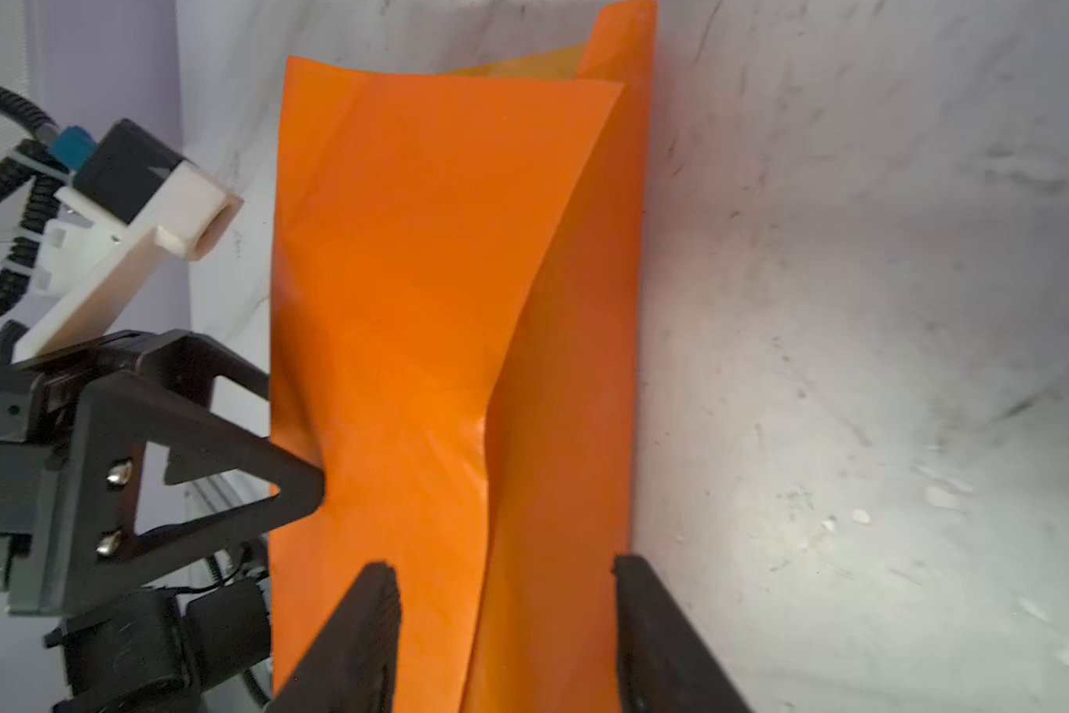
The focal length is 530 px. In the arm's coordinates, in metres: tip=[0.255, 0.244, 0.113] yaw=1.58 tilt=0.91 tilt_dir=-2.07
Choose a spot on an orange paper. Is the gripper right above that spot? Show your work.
Orange paper: at (463, 188)
Going straight down, the gripper lands at: (743, 453)
Gap right in the picture ≈ -0.053 m
Gap up in the picture ≈ 0.073 m
Picture right, in the arm's axes = (cos(yaw), sin(yaw)) = (cos(1.58), sin(1.58)) = (-0.009, 1.000)
Picture up, in the arm's axes = (-sin(yaw), cos(yaw)) = (-1.000, -0.009)
Move = gap right × picture right + gap up × picture up = -0.053 × (-0.009, 1.000) + 0.073 × (-1.000, -0.009) = (-0.073, -0.054) m
Goal = tip + move = (0.255, 0.244) + (-0.073, -0.054) = (0.182, 0.190) m
Length of the move = √((-0.073)² + (-0.054)²) = 0.091 m
Lined up (within 0.02 m)? 0.091 ≥ 0.02, so no
